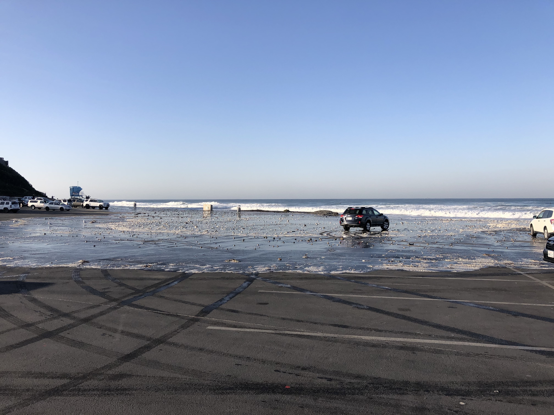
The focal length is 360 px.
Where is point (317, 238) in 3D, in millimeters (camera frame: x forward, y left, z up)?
(20688, -2339, -1805)

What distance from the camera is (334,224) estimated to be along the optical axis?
33844 millimetres

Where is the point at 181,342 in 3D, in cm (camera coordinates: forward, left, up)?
(550, 145, -205)

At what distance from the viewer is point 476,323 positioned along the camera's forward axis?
6.38m

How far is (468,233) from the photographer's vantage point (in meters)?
24.9

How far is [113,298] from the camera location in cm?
799

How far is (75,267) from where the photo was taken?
11.7m

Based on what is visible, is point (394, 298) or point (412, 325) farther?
point (394, 298)

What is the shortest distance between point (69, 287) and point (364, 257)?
387 inches

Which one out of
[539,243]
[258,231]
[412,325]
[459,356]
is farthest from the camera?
[258,231]

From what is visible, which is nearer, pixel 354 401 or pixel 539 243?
pixel 354 401

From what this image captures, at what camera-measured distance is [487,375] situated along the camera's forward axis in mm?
4457

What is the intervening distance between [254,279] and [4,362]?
605cm

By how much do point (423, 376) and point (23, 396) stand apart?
461cm

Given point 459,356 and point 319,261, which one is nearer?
point 459,356

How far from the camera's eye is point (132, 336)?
18.8ft

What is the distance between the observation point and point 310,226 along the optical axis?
31.5m

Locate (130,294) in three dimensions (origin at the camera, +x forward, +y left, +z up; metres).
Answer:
(8.31, 3.38, -2.01)

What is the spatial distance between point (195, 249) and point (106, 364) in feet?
38.1

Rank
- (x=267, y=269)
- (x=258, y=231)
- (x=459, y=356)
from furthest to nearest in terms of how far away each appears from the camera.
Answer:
(x=258, y=231) > (x=267, y=269) > (x=459, y=356)

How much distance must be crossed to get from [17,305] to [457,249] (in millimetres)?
16328

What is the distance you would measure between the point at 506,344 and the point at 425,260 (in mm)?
8196

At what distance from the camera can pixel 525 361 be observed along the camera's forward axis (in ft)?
15.8
